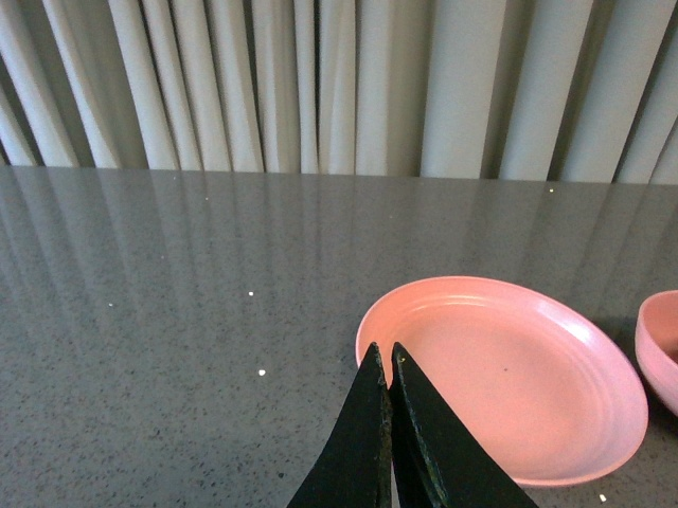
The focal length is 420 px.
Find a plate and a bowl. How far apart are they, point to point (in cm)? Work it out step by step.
Plate: at (545, 391), depth ≈ 30.5 cm
Bowl: at (658, 314), depth ≈ 32.4 cm
Offset across the image ≈ 11.1 cm
Depth offset = 32.4 − 30.5 = 1.9 cm
Total distance = √(offset across the image² + depth offset²) = √(11.1² + 1.9²) = 11.3 cm
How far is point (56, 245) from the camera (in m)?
0.483
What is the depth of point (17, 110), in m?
0.671
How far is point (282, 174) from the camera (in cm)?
69.5
